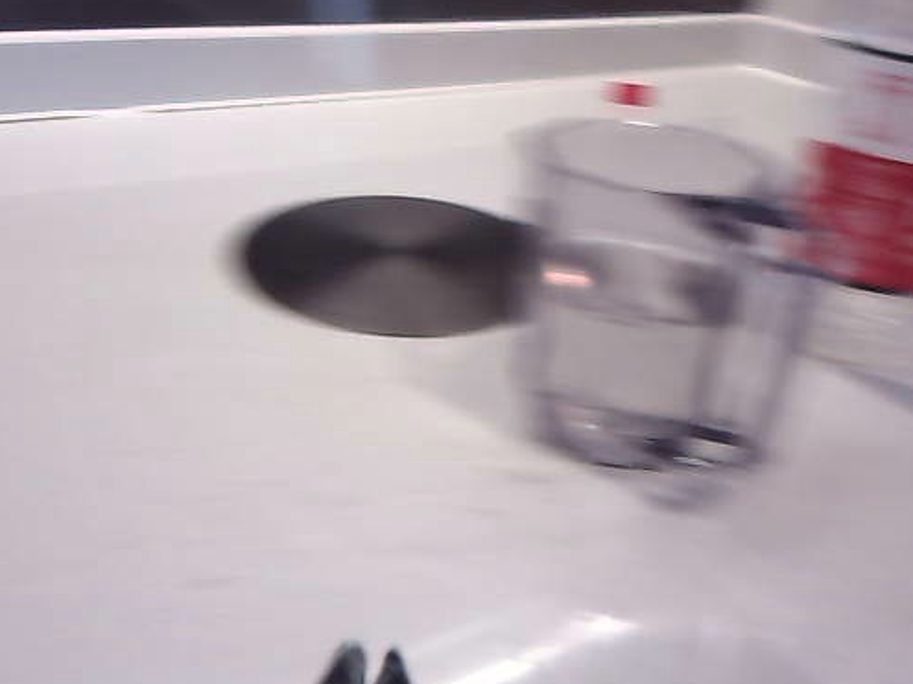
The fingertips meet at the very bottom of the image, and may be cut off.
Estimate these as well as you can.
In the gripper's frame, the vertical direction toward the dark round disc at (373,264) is down.
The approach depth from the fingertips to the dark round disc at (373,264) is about 31.5cm.
